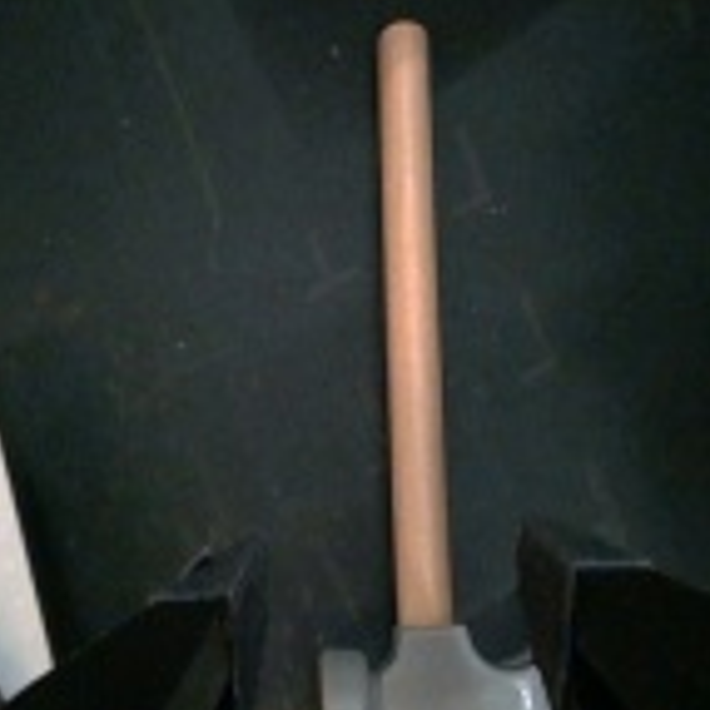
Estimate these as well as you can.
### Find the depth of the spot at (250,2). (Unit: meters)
The spot at (250,2) sits about 0.247 meters away.

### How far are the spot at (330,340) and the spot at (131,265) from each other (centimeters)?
I'd say 6.0 centimeters.

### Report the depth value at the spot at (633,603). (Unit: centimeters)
I'd say 10.3 centimeters.

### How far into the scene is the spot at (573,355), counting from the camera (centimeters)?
That's 23.2 centimeters.

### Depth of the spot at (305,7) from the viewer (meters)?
That's 0.248 meters.

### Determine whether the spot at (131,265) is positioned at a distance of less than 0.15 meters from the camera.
no

